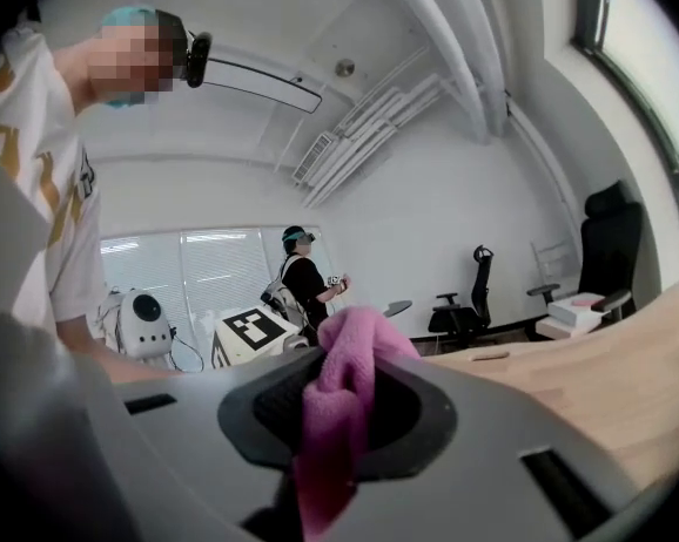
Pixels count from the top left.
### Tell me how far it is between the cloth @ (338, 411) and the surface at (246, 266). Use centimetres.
around 245.4 centimetres

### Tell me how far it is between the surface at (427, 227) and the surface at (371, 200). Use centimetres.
around 92.5 centimetres

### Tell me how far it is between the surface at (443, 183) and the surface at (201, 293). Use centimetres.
around 307.2 centimetres

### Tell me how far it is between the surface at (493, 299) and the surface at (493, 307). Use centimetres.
around 9.2 centimetres

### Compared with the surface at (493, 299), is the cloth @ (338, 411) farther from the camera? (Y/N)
N

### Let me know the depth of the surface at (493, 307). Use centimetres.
around 150.3 centimetres

